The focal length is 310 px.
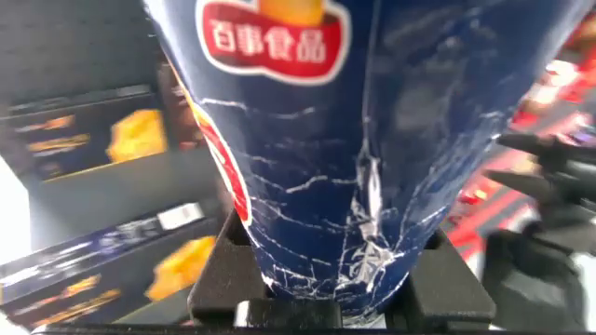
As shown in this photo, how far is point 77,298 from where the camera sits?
0.263 meters

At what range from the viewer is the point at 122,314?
30.0 cm
